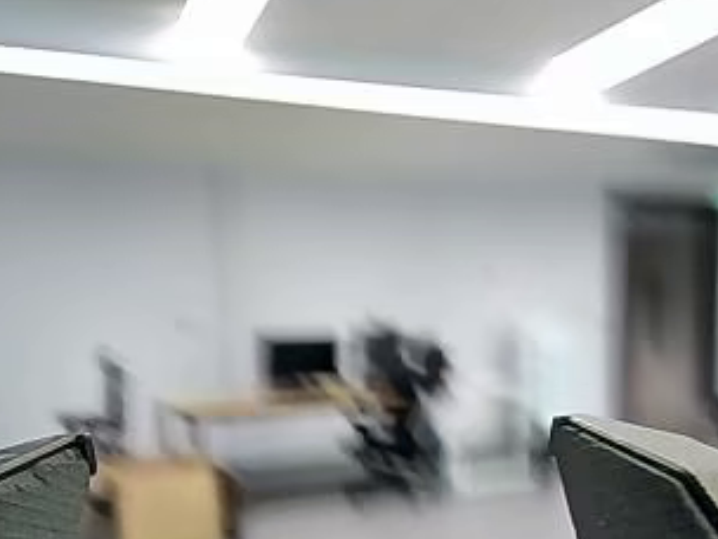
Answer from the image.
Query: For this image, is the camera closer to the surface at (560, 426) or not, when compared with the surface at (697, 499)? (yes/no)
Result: No.
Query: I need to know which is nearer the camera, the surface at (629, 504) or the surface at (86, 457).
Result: The surface at (629, 504).
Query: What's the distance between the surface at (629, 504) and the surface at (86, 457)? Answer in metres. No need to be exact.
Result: Around 0.07 m, point to point.
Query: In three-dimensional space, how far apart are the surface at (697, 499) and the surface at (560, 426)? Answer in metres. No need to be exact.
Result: Roughly 0.03 m.
